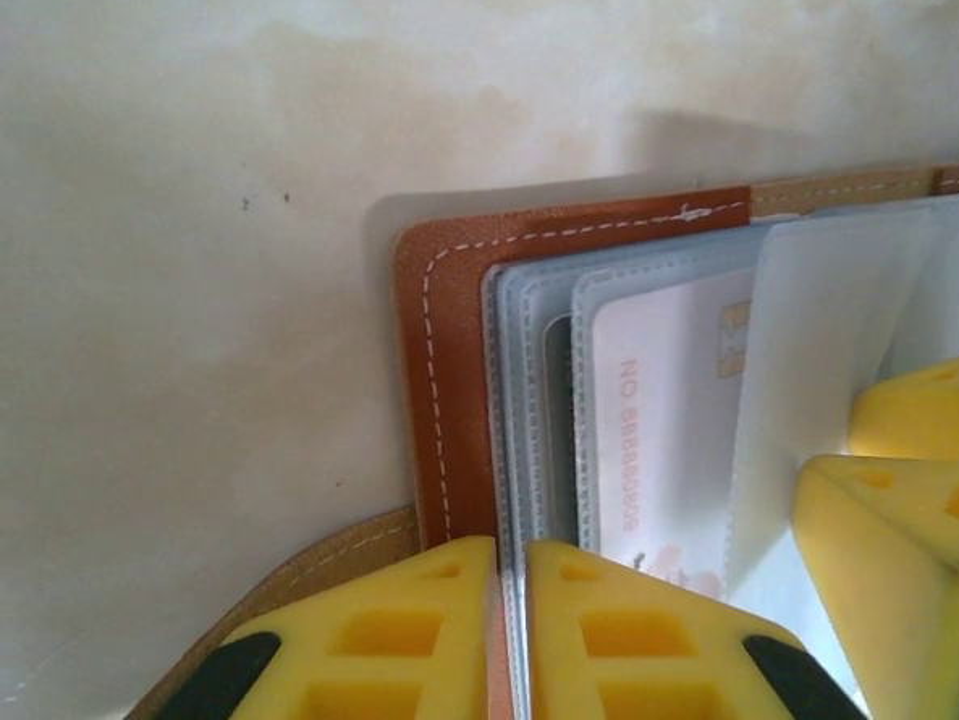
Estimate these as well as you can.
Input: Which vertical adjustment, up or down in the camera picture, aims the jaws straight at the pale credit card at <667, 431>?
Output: up
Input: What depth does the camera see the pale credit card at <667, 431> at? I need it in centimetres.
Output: 9.5 centimeters
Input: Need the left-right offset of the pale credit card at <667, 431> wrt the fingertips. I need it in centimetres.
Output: 2.3 centimeters to the right
